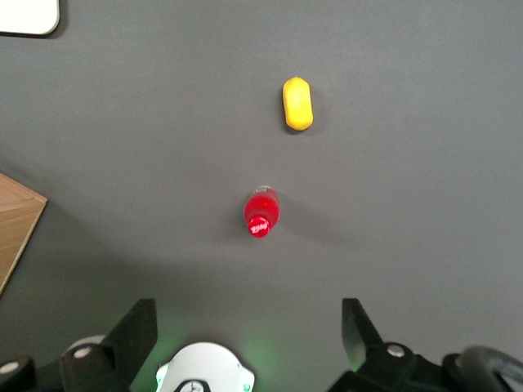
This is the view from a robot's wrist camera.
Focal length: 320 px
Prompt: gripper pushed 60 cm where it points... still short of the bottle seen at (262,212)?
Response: No

